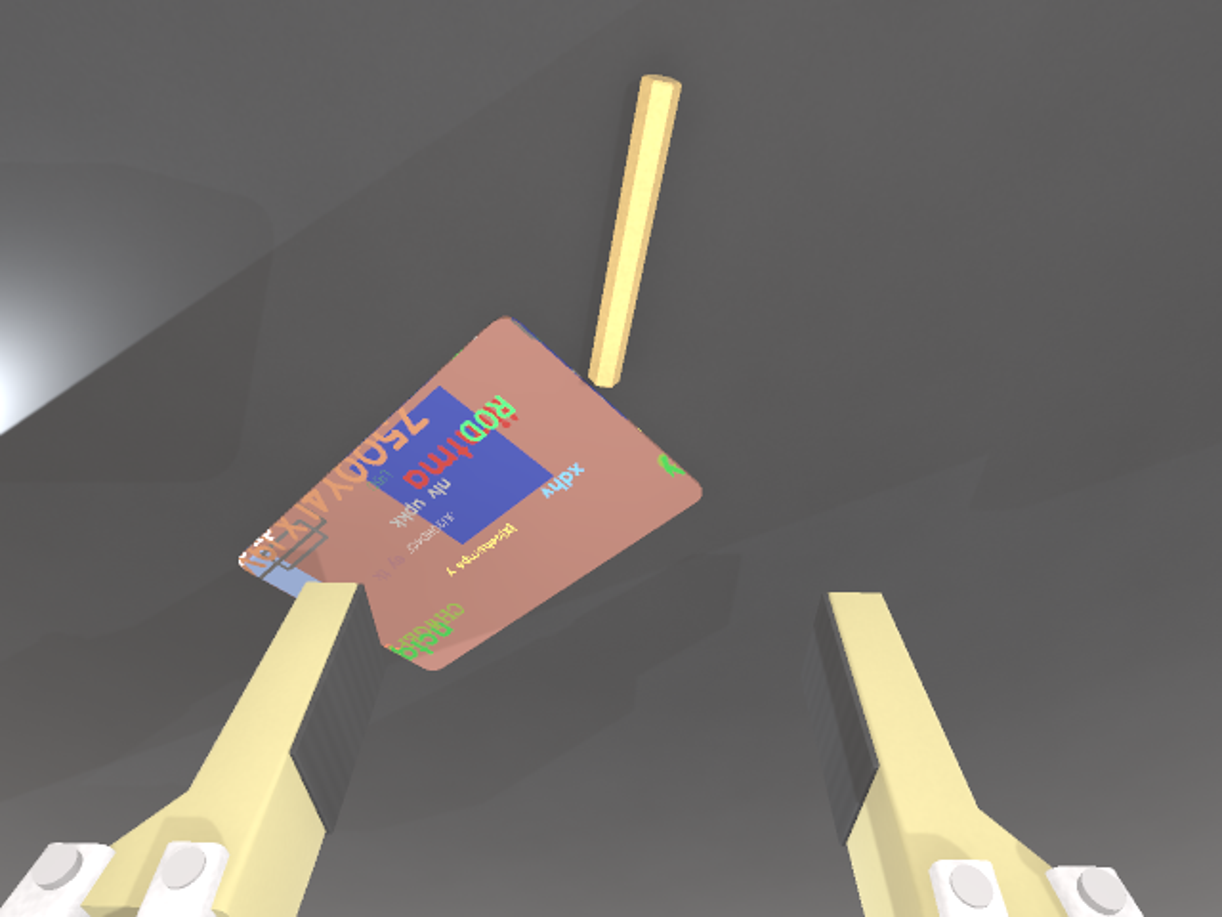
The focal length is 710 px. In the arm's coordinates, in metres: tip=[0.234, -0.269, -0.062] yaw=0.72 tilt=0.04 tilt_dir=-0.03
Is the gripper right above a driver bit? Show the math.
Driver bit: at (632, 224)
Spot straight below the gripper: (593, 539)
Gap right in the picture: about 0.007 m
Gap up in the picture: about 0.067 m
Picture right, in the arm's axes = (cos(yaw), sin(yaw)) = (cos(0.72), sin(0.72)) = (0.752, 0.659)
Picture up, in the arm's axes = (-sin(yaw), cos(yaw)) = (-0.659, 0.752)
Move = gap right * picture right + gap up * picture up = 0.007 * (0.752, 0.659) + 0.067 * (-0.659, 0.752) = (-0.039, 0.055) m
Goal = tip + move = (0.234, -0.269) + (-0.039, 0.055) = (0.195, -0.214) m
Distance to move = sqrt((-0.039)^2 + 0.055^2) = 0.067 m
Lined up (within 0.02 m)? 0.067 >= 0.02, so no
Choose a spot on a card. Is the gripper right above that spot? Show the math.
Card: at (476, 499)
Spot straight below the gripper: (593, 539)
Gap right in the picture: about -0.023 m
Gap up in the picture: about 0.011 m
Picture right, in the arm's axes = (cos(yaw), sin(yaw)) = (cos(0.72), sin(0.72)) = (0.752, 0.659)
Picture up, in the arm's axes = (-sin(yaw), cos(yaw)) = (-0.659, 0.752)
Move = gap right * picture right + gap up * picture up = -0.023 * (0.752, 0.659) + 0.011 * (-0.659, 0.752) = (-0.025, -0.007) m
Goal = tip + move = (0.234, -0.269) + (-0.025, -0.007) = (0.209, -0.276) m
Distance to move = sqrt((-0.025)^2 + (-0.007)^2) = 0.026 m
Lined up (within 0.02 m)? 0.026 >= 0.02, so no
